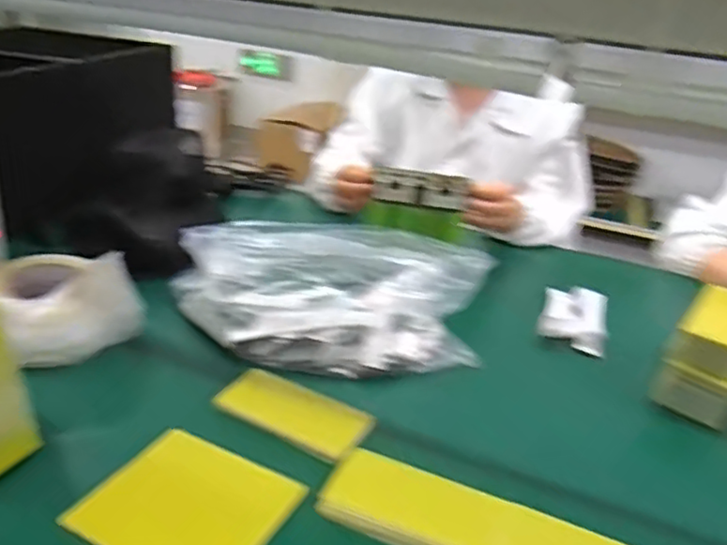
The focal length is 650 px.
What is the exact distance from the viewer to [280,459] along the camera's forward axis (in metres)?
0.65

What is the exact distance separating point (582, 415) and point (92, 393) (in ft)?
1.83

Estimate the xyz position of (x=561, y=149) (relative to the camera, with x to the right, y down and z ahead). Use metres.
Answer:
(0.354, -0.220, 1.188)

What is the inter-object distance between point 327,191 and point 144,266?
41.6cm

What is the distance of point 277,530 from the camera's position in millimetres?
518

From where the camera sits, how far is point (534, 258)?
1.12 metres

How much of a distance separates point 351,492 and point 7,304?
37.4cm

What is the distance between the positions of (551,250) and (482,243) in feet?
0.38

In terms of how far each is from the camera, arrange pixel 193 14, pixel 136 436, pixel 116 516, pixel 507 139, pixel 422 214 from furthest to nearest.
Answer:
1. pixel 507 139
2. pixel 422 214
3. pixel 136 436
4. pixel 116 516
5. pixel 193 14

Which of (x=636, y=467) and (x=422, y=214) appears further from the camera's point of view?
(x=422, y=214)

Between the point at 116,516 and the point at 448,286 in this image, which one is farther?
the point at 448,286

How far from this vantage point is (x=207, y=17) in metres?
0.41

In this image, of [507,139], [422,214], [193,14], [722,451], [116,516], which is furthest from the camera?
[507,139]

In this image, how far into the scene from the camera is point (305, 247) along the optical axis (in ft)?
2.59

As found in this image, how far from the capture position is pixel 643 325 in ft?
3.06

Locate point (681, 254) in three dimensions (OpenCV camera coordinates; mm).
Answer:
(501, -27, 1044)

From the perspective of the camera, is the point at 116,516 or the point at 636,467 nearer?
the point at 116,516

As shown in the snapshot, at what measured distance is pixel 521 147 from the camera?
3.847 ft

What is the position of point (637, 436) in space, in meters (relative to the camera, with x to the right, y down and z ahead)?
(0.309, 0.186, 0.737)

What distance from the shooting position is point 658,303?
3.209 ft

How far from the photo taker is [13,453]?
0.52 metres

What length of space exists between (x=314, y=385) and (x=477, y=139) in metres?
0.67

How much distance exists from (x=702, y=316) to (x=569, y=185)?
1.901 ft
